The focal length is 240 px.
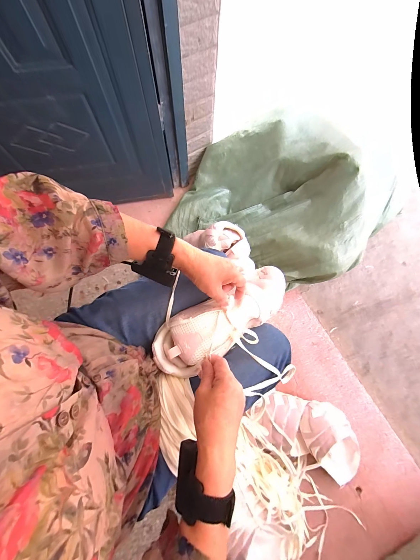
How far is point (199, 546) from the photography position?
0.22 metres

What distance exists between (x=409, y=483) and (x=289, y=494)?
447mm

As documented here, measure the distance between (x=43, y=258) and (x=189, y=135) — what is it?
2.669 feet

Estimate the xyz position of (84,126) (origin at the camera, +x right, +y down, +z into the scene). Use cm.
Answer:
(-35.2, -43.1, 66.2)

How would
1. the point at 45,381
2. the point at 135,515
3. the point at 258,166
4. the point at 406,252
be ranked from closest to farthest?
the point at 45,381 → the point at 135,515 → the point at 258,166 → the point at 406,252

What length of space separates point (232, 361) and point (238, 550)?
610 mm

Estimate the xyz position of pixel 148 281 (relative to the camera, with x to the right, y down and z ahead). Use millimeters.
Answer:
(-115, 2, 440)

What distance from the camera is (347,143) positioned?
2.530 ft

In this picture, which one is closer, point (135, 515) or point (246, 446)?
point (135, 515)

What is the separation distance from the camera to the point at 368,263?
41.69 inches

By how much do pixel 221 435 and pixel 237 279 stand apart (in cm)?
20.8

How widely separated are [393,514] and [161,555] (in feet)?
3.16

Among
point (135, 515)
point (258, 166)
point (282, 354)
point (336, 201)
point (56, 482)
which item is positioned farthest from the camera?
point (258, 166)

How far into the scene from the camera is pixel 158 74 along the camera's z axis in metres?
0.62

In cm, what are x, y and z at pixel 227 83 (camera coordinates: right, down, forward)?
(7.3, -83.6, 100.5)

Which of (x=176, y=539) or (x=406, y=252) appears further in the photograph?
(x=406, y=252)

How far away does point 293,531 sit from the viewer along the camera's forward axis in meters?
0.70

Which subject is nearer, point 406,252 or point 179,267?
point 179,267

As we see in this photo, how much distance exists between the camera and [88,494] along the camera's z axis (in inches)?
7.17

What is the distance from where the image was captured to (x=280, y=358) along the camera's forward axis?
0.43m

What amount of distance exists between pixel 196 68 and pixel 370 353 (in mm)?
1150

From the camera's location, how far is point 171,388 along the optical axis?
0.41 m

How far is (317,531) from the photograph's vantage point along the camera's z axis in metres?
0.75
